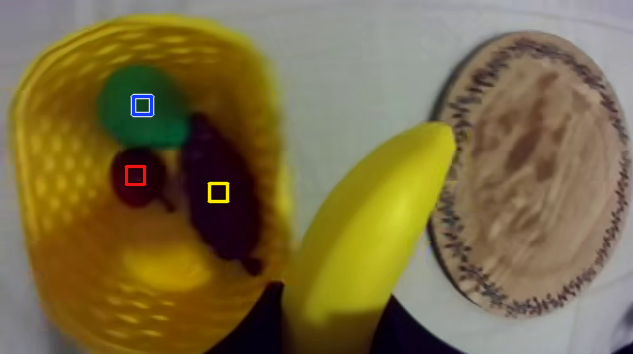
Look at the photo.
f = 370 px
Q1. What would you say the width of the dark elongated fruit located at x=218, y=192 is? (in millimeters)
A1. 52 millimeters.

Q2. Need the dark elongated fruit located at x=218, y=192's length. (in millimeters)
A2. 113 millimeters.

